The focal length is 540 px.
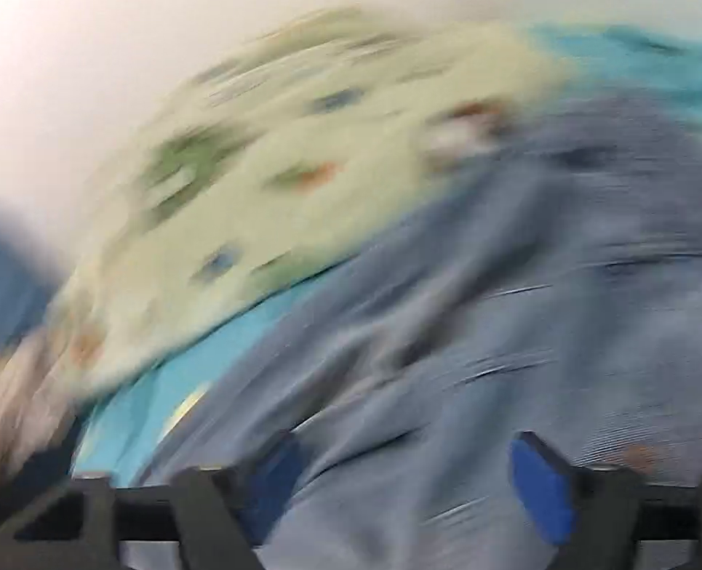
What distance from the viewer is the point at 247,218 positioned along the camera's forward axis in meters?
0.592

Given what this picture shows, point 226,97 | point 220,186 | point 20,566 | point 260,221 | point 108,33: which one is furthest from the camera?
point 108,33

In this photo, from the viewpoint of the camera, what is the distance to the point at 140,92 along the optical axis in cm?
107.9

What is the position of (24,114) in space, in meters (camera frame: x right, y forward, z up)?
(-0.767, 1.056, 0.399)

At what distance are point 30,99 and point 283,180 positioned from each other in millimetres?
857

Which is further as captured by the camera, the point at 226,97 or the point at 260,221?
the point at 226,97

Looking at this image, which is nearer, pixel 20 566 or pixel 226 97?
pixel 20 566

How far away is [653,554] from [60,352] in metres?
0.807

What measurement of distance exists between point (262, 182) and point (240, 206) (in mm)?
37

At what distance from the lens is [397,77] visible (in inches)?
23.27

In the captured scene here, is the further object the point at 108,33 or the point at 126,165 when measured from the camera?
the point at 108,33

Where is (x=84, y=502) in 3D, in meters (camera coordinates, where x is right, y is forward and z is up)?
(-0.045, 0.078, -0.035)

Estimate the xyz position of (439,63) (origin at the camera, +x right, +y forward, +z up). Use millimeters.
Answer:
(91, 558, 244)

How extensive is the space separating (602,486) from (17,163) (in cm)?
137.6

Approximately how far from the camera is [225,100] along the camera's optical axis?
2.423ft

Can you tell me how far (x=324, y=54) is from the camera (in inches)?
29.09

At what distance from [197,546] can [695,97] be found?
0.447 metres

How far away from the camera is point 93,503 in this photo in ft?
0.250

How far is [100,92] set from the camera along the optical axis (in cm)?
106.6

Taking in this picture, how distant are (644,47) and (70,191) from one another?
3.657ft

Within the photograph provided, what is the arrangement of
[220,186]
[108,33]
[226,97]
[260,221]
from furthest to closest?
[108,33] → [226,97] → [220,186] → [260,221]

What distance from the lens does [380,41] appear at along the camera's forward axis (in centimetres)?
71.8

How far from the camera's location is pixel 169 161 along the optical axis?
2.330ft
